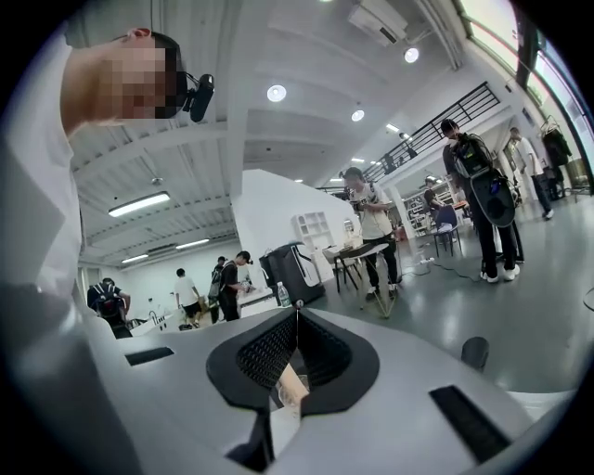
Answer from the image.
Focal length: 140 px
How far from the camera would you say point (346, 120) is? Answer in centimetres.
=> around 466.9 centimetres
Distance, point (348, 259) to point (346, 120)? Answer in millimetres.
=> around 6259 millimetres
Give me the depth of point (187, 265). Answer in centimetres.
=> around 371.9 centimetres
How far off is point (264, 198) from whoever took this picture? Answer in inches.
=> around 134.0 inches
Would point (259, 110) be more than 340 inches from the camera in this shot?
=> nope
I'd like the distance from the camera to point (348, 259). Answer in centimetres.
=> around 138.8 centimetres
